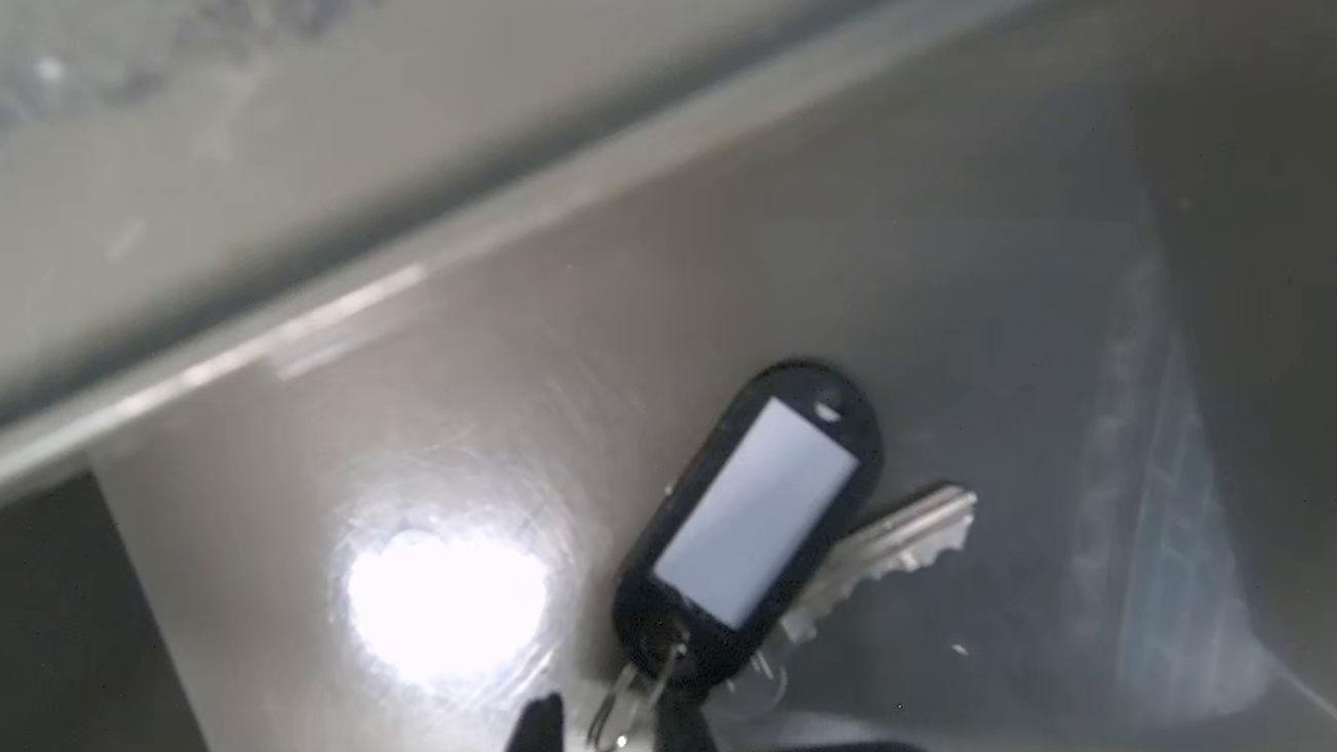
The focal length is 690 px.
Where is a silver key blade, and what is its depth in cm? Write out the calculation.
Position in the image: (920, 529)
Edge pixels: (786, 611), (976, 499)
Apparent size = √((976 − 786)² + (611 − 499)²) = 221 px
Real size ≈ 3.2 cm
Distance from the camera = focal length × real size ÷ apparent size = 690 × 3.2 ÷ 221 = 10.0 cm
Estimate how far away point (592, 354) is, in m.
0.106
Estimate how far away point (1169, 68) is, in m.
0.092
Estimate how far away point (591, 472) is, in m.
0.108
